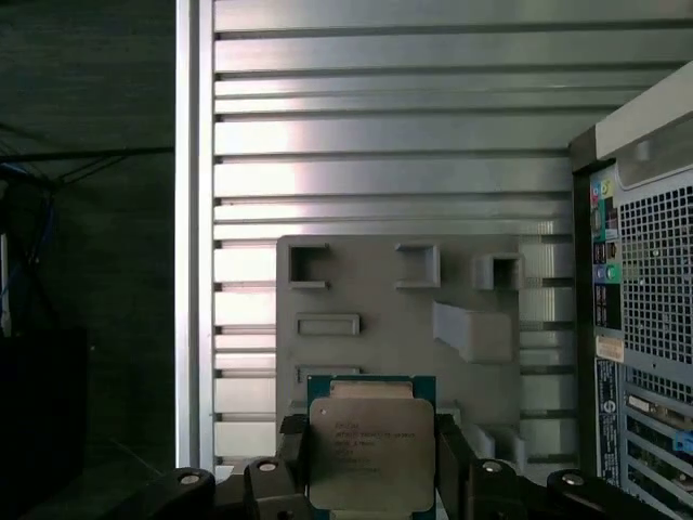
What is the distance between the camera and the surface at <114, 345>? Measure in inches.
Approximately 48.7 in.
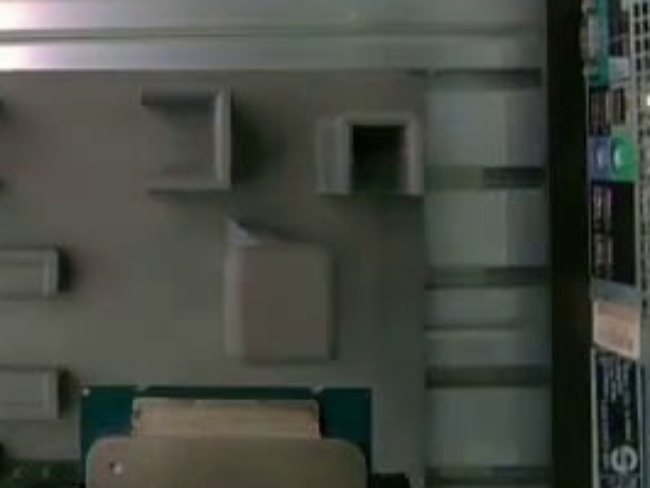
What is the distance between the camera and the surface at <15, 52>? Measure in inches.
Approximately 14.9 in.
